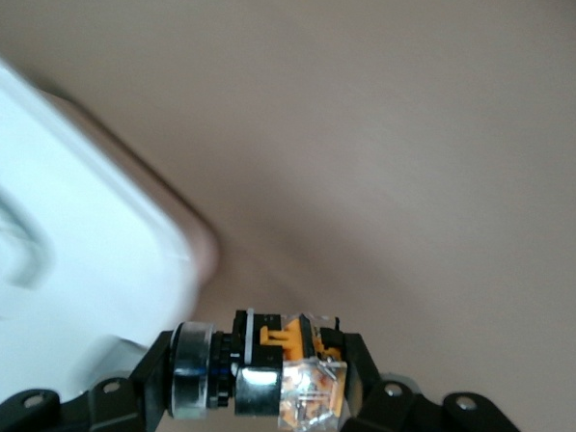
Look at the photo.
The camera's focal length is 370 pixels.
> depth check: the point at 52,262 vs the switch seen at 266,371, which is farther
The point at 52,262 sits farther back.
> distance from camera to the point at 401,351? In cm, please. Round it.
Depth: 41 cm.
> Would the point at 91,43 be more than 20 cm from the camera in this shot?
Yes
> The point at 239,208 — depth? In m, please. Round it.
0.42 m, roughly.
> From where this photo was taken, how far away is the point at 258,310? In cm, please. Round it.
Somewhere near 43 cm.
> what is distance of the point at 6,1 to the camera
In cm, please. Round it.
Roughly 45 cm from the viewpoint.
